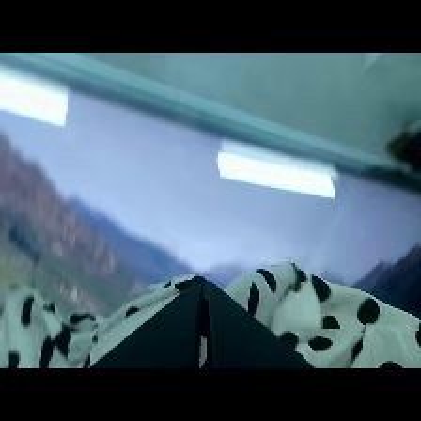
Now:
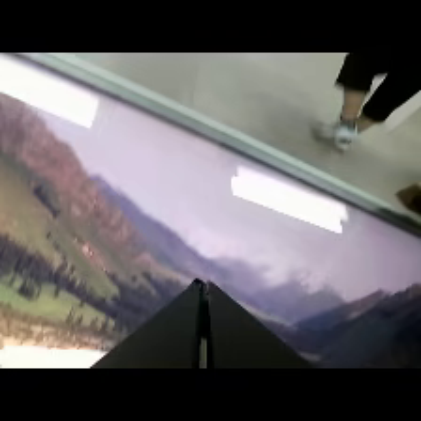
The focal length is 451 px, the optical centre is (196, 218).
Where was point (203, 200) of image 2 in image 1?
[188, 208]
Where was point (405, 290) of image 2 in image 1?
[406, 255]
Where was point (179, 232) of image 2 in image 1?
[169, 247]
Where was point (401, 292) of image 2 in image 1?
[402, 259]
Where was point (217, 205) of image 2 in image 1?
[202, 211]
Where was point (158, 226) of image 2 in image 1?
[147, 246]
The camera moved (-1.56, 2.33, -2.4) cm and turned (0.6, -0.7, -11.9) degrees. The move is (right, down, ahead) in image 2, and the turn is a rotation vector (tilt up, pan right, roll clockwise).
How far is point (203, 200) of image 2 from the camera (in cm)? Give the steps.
Match in image 1: (188, 208)
Lens distortion: small
Without the rotation = (188, 208) rotated by (-0.6, 0.7, 11.9) degrees = (195, 212)
Shift in y = 212 - 200 = 12 px
Pixels from centre = 212 - 218 = -6 px
Depth = (focal length * move down - pixels from centre * move ahead) / shift = (451 * 2.33 - (-6) * (-2.4)) / 12 = (1050.83 - 14.4) / 12 = 1036.43 / 12 = 86.4 cm
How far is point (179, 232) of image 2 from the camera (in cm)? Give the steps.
Match in image 1: (169, 247)
Lens distortion: small
Without the rotation = (169, 247) rotated by (-0.6, 0.7, 11.9) degrees = (169, 246)
Shift in y = 246 - 232 = 14 px
Pixels from centre = 246 - 218 = 28 px
Depth = (focal length * move down - pixels from centre * move ahead) / shift = (451 * 2.33 - 28 * (-2.4)) / 14 = (1050.83 - (-67.2)) / 14 = 1118.03 / 14 = 79.9 cm
